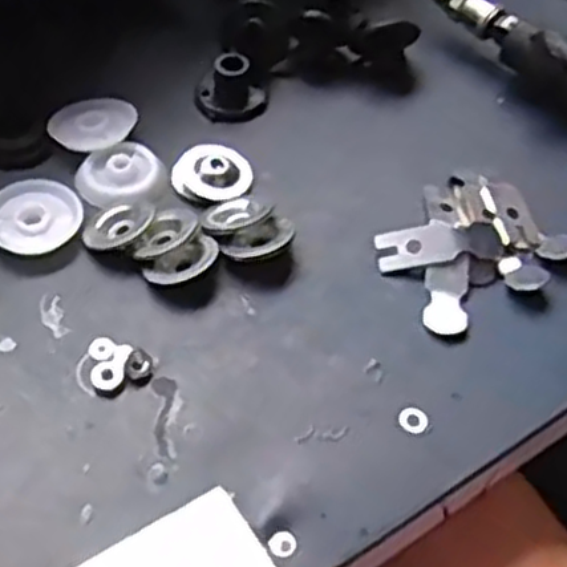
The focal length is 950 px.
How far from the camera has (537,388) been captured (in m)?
0.451

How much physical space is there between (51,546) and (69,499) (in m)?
0.021

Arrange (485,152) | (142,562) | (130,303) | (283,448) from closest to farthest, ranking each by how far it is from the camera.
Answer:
(142,562), (283,448), (130,303), (485,152)

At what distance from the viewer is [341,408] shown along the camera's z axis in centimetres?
43.2

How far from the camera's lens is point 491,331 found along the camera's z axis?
0.466 m

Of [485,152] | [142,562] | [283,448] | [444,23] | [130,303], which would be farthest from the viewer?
[444,23]

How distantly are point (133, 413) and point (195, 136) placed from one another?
17.7cm

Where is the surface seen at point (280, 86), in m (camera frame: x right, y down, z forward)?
(-0.001, -0.119, 0.570)

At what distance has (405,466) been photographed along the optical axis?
1.373ft

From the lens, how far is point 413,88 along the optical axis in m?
0.580

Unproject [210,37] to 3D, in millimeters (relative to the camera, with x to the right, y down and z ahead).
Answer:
(-46, -157, 595)

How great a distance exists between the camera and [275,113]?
55.2 centimetres

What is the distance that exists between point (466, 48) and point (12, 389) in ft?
1.147

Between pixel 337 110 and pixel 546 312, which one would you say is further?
pixel 337 110

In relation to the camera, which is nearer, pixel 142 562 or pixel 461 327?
pixel 142 562

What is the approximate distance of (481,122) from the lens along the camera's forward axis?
22.09 inches

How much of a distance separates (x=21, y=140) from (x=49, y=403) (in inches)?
6.65

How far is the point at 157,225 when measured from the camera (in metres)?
0.483

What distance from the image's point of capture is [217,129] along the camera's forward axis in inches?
21.09

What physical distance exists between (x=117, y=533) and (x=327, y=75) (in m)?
0.315

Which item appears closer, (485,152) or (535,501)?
(535,501)

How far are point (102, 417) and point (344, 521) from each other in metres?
0.111

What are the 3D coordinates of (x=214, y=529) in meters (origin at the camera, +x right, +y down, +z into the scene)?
(-0.028, 0.096, 0.389)
